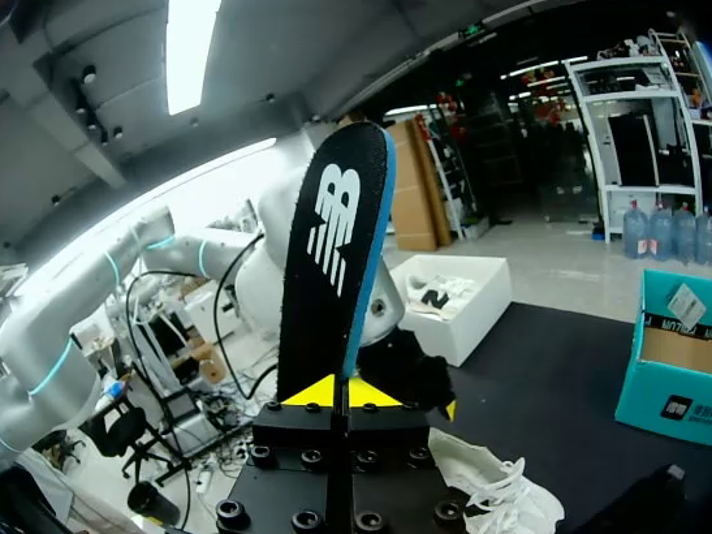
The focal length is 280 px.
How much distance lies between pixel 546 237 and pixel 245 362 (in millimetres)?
3651

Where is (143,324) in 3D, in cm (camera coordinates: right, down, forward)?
(-150.8, 39.9, 150.9)

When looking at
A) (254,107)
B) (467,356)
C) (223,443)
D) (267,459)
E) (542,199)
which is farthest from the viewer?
(254,107)

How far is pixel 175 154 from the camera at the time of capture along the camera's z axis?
3675mm

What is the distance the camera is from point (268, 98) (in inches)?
164.23

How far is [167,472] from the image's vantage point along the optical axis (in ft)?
4.029

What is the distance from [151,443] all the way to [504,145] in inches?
228.57

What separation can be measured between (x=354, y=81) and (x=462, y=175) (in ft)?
7.341

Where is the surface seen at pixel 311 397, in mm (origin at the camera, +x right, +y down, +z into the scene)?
(-16, 48, 92)

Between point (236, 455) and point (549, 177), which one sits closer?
point (236, 455)

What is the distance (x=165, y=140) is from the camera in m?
3.526

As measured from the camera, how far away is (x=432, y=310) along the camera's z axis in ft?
2.754

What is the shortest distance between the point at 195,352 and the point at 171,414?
4.314ft

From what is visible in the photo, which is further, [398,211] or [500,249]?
[398,211]

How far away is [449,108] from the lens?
306.7 cm

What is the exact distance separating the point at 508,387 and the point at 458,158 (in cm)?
337.5

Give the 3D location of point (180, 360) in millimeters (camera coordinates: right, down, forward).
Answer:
(-1608, 844, 2057)

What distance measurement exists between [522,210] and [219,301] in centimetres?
468.8

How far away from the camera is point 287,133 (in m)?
4.668

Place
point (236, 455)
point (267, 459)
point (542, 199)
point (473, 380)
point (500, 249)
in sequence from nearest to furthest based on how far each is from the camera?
point (267, 459) < point (473, 380) < point (236, 455) < point (500, 249) < point (542, 199)

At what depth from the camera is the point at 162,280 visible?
1.405 metres

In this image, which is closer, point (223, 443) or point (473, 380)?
point (473, 380)

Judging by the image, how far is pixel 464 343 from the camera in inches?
23.58
